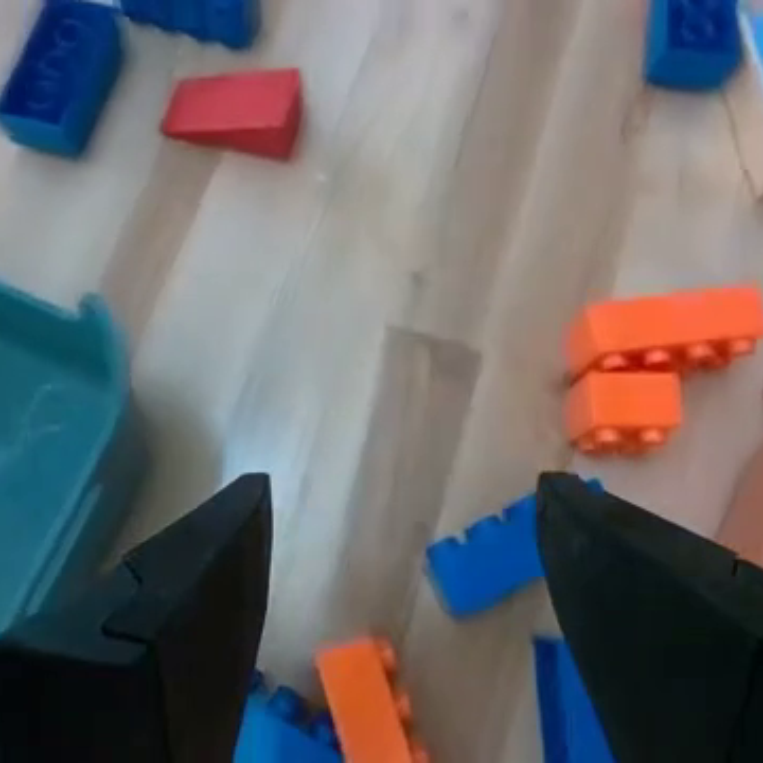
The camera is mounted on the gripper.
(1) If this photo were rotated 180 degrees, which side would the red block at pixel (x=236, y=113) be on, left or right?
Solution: Right
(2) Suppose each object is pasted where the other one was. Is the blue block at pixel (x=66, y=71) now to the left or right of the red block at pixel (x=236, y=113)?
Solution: Right
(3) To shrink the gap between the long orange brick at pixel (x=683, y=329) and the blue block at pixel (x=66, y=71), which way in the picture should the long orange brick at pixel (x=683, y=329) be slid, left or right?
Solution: Left
